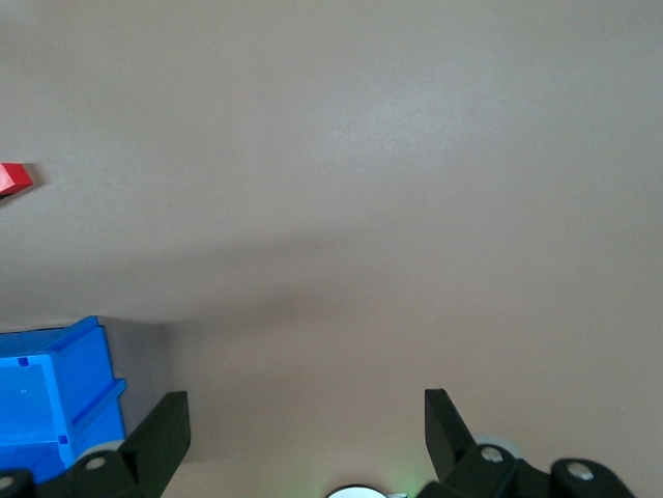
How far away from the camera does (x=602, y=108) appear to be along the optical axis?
581 mm

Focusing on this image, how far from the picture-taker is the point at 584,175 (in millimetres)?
600

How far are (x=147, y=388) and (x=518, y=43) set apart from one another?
2.623 feet

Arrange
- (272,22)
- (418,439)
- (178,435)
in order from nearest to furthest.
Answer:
(178,435) < (272,22) < (418,439)

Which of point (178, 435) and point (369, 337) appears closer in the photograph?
point (178, 435)

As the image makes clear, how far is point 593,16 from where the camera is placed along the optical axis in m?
0.559

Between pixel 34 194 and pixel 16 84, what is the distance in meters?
0.163

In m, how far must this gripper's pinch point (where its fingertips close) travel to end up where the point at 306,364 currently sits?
0.523

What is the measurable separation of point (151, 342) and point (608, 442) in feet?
2.608

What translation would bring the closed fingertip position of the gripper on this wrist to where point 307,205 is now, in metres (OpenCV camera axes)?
(-0.031, -0.129, 0.456)

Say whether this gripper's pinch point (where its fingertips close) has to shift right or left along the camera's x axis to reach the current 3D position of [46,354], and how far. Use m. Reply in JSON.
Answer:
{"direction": "left", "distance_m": 0.361}

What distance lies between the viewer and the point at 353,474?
2.309ft

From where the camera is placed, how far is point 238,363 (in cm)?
67.1

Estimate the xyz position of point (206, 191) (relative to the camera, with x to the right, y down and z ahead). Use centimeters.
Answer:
(-19.7, -9.2, 62.0)

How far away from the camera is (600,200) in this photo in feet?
1.988

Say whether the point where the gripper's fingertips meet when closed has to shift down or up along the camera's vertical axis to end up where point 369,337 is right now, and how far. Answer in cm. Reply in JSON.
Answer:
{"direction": "down", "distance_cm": 8.3}

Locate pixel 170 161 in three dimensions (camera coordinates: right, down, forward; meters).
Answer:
(-0.251, -0.137, 0.613)

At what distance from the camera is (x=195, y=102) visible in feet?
1.953

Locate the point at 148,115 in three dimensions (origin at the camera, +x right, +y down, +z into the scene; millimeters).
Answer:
(-280, -203, 601)

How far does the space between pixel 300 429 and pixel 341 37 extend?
2.063ft

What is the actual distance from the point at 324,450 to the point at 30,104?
0.730 m

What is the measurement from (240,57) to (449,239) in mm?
413

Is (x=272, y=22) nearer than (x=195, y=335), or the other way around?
(x=272, y=22)

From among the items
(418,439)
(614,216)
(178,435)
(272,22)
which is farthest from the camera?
(418,439)

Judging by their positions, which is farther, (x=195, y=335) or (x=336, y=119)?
(x=195, y=335)

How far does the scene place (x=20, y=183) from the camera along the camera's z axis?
23.46 inches

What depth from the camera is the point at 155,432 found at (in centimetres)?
12.1
